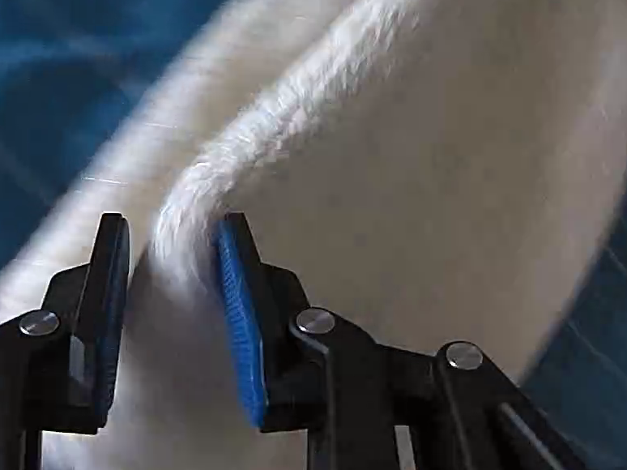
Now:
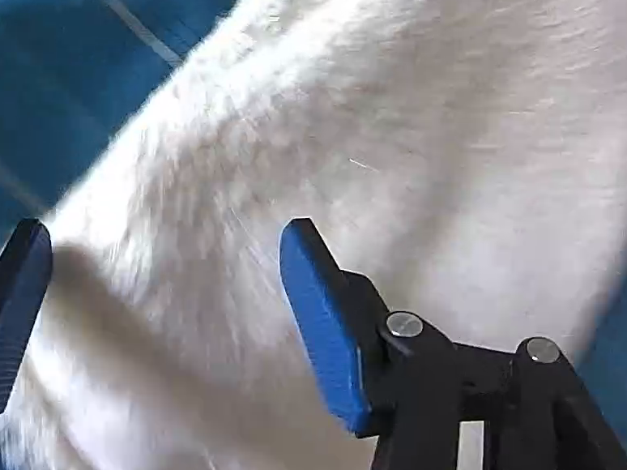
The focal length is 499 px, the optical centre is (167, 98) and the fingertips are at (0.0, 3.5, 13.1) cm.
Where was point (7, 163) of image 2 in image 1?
[34, 169]
